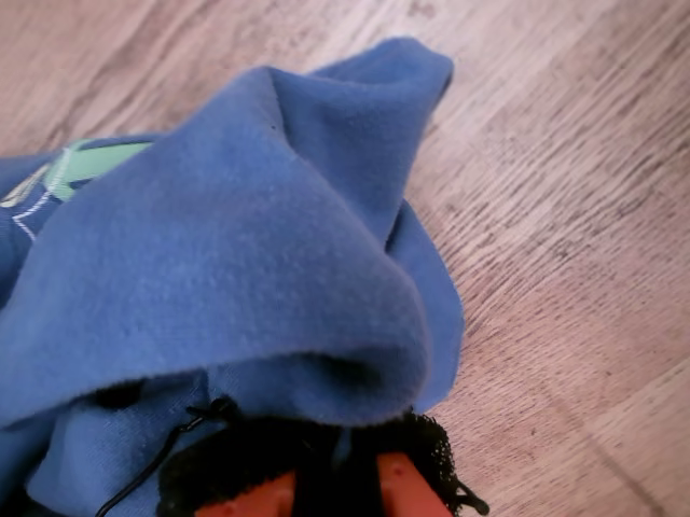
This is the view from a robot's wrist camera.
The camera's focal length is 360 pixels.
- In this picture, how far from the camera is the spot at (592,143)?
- 0.155 meters
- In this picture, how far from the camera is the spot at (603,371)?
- 0.176 meters
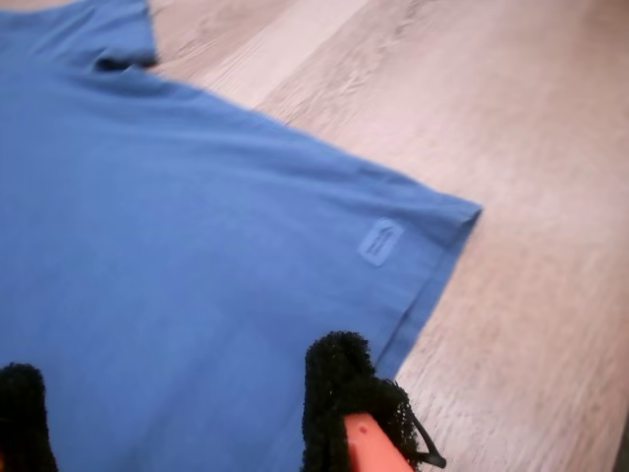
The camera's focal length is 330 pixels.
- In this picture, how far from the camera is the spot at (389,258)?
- 0.218 meters
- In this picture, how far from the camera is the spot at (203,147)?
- 0.275 meters
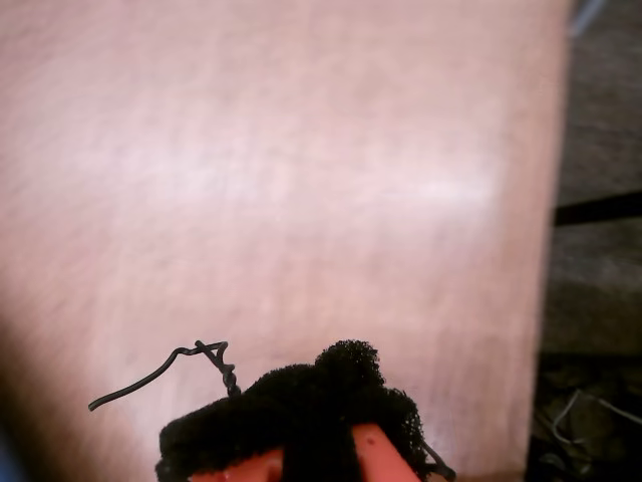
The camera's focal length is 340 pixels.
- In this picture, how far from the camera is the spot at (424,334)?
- 0.132 meters
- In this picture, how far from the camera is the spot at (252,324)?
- 0.138 meters
